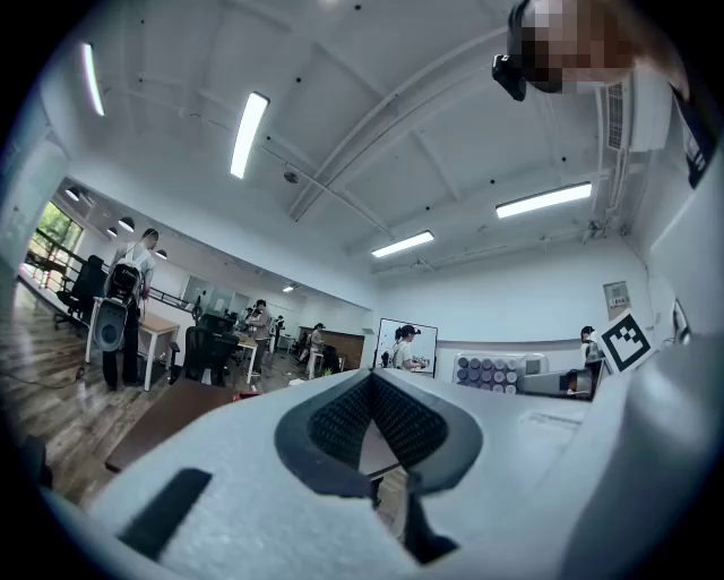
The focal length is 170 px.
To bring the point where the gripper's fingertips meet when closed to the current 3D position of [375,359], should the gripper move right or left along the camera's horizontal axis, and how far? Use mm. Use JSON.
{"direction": "right", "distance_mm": 149}

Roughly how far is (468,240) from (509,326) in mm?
1708

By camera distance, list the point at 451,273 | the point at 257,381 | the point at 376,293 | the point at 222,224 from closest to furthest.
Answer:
the point at 222,224 → the point at 257,381 → the point at 451,273 → the point at 376,293

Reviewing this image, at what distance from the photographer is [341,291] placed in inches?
158.49

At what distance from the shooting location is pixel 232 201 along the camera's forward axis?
251.1 cm

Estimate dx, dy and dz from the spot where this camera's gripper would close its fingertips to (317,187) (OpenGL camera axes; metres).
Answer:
(-0.833, 1.751, -2.479)

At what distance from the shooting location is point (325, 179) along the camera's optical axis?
8.068 feet

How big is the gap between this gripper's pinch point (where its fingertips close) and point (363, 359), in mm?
4630

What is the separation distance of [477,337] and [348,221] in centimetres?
330.9

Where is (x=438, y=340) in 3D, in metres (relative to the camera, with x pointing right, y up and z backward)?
(1.447, -1.060, -3.180)

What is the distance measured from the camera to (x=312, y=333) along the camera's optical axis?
15.341 ft

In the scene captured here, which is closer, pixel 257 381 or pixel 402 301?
pixel 257 381

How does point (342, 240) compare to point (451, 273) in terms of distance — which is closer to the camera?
point (451, 273)

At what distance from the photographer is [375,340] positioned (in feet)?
14.206

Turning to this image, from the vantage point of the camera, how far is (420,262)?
3.359m

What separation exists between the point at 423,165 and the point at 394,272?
2.747 m

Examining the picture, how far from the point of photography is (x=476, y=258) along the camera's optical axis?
3.078 metres

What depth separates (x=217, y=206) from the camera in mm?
2332

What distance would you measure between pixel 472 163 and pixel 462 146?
0.281 m

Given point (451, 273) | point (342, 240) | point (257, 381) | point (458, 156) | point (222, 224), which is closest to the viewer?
point (458, 156)

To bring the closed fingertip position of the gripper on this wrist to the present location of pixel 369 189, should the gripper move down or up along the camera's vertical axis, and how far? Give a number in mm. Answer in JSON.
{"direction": "up", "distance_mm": 1638}

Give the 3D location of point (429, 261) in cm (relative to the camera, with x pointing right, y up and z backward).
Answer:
(143.2, 59.9, -369.8)

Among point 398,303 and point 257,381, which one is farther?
point 398,303

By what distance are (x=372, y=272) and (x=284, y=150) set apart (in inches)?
136.69

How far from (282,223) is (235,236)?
95.9cm

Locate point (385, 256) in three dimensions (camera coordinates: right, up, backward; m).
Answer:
(0.480, 0.777, -4.204)

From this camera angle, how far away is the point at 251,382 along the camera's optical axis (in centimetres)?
258.2
